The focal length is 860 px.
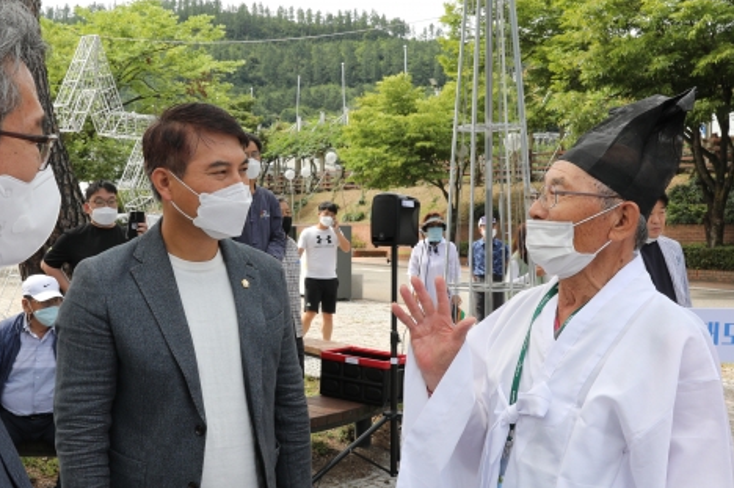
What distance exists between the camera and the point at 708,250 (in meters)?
24.8

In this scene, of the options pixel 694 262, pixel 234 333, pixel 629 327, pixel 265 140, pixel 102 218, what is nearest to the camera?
pixel 629 327

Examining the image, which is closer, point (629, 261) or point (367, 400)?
point (629, 261)

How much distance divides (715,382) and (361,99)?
3472 centimetres

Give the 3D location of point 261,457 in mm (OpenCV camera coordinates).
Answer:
(-291, 584, 2328)

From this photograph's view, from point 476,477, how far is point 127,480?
90cm

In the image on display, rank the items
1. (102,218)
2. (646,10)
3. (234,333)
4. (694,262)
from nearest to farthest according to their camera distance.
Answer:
1. (234,333)
2. (102,218)
3. (646,10)
4. (694,262)

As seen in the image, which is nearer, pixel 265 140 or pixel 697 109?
pixel 697 109

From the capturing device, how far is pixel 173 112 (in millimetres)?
2590

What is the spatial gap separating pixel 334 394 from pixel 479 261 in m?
4.63

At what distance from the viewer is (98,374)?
217 centimetres

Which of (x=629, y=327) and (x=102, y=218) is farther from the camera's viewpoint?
(x=102, y=218)

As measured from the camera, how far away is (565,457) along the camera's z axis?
184 centimetres

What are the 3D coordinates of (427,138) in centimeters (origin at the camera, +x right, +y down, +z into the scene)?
(225, -403, 3346)

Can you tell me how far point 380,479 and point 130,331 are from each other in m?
4.26

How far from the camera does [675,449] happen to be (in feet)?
5.95

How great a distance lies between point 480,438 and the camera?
7.40 ft

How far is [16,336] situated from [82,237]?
1115 mm

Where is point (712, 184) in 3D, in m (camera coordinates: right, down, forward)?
(9.43, -1.64, 25.12)

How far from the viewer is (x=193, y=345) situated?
2255 millimetres

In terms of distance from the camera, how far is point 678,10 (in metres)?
20.6

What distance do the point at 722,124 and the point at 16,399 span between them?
21.5 meters

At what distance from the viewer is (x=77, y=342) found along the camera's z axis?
2.19 meters
